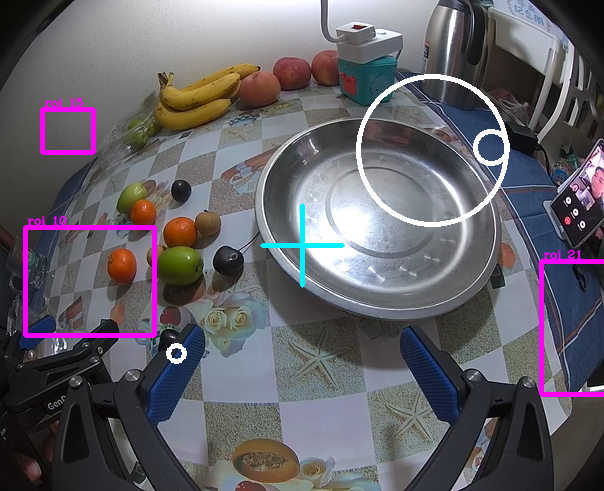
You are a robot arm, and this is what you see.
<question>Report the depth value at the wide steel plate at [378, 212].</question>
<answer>0.217 m.</answer>
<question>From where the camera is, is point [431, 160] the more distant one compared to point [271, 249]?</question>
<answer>Yes.</answer>
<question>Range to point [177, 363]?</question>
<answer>0.076 m.</answer>
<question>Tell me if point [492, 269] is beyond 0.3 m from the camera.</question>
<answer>No.</answer>
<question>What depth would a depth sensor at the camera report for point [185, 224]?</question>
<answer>0.211 m.</answer>
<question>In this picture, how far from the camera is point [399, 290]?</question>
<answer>0.180 m.</answer>
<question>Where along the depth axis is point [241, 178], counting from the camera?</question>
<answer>0.262 m.</answer>
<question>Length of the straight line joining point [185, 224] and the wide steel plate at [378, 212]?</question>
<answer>0.192 m.</answer>
